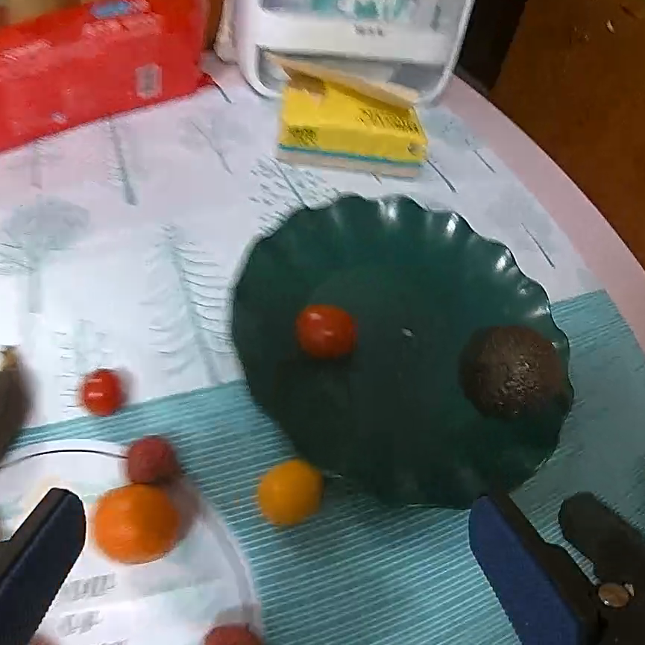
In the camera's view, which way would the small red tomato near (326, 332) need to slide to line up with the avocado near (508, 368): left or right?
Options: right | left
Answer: right
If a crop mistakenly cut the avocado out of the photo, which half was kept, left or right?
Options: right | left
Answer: left
